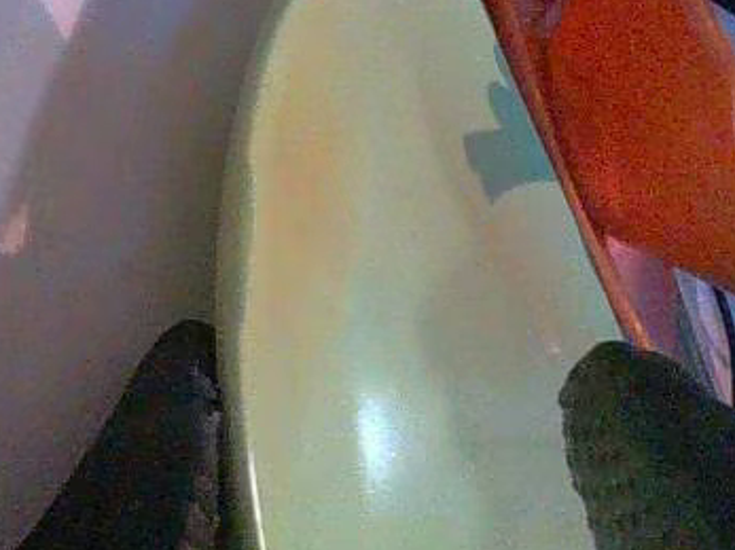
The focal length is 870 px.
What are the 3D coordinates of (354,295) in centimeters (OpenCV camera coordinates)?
(-0.2, 0.4, 14.2)

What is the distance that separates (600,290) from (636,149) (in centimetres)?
4.9

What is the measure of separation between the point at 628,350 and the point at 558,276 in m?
0.144

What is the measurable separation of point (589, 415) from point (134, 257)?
0.057 m

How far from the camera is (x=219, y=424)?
8.4 centimetres

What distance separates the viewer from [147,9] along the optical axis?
12.0cm

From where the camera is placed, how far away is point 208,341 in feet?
0.305

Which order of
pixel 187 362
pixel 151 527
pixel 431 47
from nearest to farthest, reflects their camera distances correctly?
1. pixel 151 527
2. pixel 187 362
3. pixel 431 47

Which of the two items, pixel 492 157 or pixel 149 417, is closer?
pixel 149 417

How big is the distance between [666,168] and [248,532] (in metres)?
0.216

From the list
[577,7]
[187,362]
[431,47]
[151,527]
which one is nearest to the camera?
[151,527]

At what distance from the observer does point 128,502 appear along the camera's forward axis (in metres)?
0.069

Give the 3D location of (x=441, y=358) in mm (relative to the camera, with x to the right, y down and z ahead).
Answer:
(14, 17, 168)

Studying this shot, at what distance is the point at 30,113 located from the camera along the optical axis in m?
0.098

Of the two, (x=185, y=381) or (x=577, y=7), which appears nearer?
(x=185, y=381)

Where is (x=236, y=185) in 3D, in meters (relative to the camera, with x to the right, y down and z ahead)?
(-0.016, -0.011, 0.104)

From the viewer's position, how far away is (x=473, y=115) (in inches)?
8.50

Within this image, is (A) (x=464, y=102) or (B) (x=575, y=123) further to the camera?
(B) (x=575, y=123)

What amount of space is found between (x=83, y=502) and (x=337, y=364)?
2.56 inches

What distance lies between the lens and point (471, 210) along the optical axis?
8.13 inches

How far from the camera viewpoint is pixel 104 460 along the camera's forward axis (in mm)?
73

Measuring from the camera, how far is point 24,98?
98 mm
